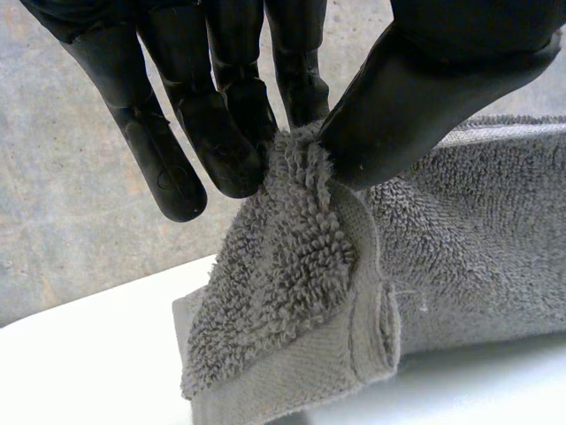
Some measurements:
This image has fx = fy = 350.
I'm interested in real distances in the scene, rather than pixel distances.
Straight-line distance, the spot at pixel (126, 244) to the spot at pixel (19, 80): 10.9 in.
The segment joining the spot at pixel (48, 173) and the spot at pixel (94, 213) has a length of 3.3 in.
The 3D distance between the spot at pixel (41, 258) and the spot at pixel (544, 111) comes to 43.9 in.
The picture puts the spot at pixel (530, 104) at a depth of 32.9 in.
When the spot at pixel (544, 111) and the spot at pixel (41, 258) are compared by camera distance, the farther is the spot at pixel (544, 111).
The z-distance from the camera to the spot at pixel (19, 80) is 19.1 in.
